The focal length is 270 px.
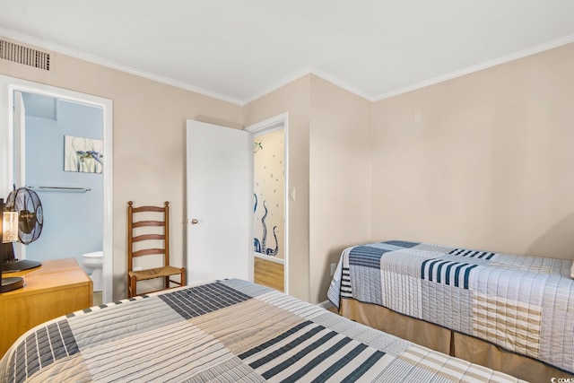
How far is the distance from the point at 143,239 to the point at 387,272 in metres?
2.26

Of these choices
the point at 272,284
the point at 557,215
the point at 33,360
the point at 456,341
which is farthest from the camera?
the point at 272,284

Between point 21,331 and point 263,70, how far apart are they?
2.59 m

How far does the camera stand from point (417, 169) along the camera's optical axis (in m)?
3.00

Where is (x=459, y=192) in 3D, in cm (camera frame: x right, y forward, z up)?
(170, 268, -1)

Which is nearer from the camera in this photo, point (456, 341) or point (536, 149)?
point (456, 341)

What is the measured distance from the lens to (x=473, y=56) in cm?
243

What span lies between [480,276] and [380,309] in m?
0.80

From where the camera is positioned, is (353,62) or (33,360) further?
(353,62)

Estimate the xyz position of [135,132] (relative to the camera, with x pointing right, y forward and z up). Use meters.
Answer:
(-1.47, 2.64, 0.57)

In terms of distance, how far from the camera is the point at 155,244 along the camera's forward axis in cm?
277

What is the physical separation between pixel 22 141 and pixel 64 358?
85.5 inches

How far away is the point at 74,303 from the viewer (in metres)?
1.64

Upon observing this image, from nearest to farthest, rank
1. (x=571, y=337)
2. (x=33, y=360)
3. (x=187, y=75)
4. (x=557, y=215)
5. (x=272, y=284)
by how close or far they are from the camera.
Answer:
(x=33, y=360)
(x=571, y=337)
(x=557, y=215)
(x=187, y=75)
(x=272, y=284)

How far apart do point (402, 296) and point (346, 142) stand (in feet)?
5.51

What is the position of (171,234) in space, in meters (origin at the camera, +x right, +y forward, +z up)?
(-1.22, 2.88, -0.46)

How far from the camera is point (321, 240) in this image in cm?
274

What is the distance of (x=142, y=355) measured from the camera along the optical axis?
2.78 feet

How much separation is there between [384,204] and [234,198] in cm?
180

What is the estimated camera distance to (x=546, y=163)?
223 cm

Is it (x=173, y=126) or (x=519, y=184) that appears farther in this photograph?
(x=173, y=126)

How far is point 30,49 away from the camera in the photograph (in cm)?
214

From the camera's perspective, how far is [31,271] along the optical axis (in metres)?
1.82
